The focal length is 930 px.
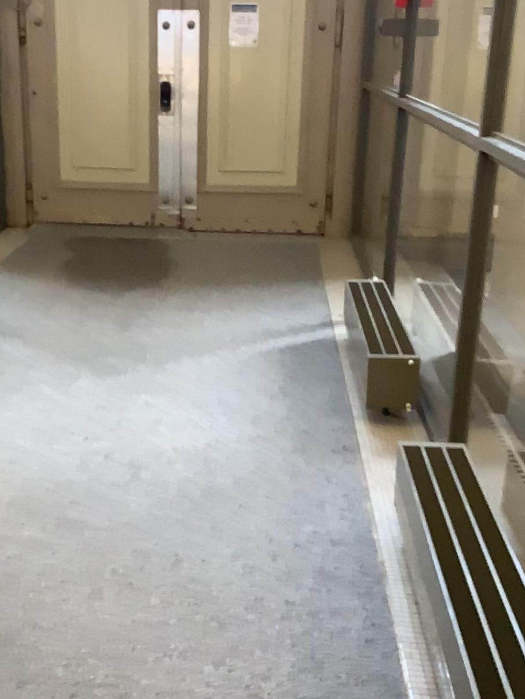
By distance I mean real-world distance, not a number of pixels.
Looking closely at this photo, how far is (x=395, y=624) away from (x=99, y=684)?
763 mm

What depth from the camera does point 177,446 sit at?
340 cm

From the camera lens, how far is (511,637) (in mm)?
1918

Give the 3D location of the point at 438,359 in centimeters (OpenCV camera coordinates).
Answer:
(68, 4, 365)

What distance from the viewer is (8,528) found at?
9.14 ft

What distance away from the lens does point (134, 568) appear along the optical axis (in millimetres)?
2621

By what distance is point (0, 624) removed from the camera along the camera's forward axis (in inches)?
92.0

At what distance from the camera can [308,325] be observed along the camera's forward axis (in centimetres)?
480

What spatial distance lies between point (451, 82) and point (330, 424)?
1.80m

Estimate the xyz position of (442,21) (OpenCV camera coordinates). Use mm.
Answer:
(875, -1594, 4537)

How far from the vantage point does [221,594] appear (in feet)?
8.28

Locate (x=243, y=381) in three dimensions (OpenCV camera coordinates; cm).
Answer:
(-8, 14, 404)

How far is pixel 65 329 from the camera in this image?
4.60 m

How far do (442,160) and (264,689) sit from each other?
3129mm

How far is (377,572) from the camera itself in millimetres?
2659
